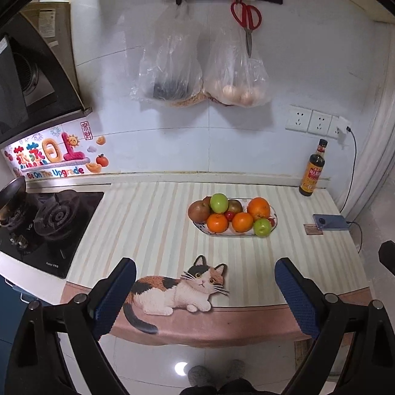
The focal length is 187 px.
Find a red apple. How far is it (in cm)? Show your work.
Position in the image: (198, 211)
Edge pixels: (191, 220), (207, 204)
Size in the image = sqrt((207 - 191)^2 + (220 - 204)^2) = 23 px
Real size: about 6.6 cm
Depth = focal length * real size / size in the image = 187 * 6.6 / 23 = 53.7 cm
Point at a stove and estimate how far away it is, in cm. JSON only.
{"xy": [51, 225], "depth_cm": 55.4}
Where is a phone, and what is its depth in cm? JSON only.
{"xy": [331, 222], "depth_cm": 59.3}
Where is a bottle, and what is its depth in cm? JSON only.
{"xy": [312, 173], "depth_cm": 61.9}
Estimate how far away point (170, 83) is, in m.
0.383
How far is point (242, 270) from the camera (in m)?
0.491
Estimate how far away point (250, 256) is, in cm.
52.1
